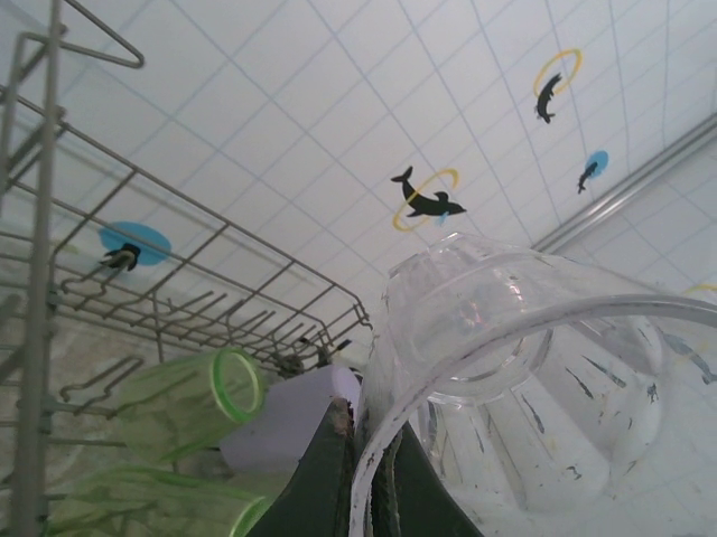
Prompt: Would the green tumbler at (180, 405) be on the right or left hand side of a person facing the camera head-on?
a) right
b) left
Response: a

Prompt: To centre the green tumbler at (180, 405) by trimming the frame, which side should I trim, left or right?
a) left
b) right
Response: b

